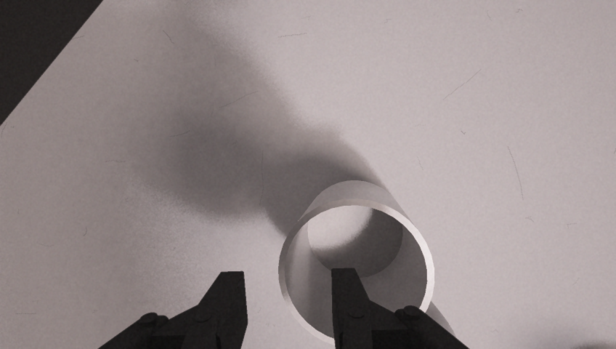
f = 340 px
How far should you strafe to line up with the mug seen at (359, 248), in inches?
right: 1.6 in
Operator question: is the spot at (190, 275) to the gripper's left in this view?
yes
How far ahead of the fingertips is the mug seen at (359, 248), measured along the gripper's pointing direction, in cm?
about 9.7 cm
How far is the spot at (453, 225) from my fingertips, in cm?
about 13.9 cm
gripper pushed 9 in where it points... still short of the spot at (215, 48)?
no
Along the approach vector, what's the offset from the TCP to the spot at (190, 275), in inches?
about 4.5 in
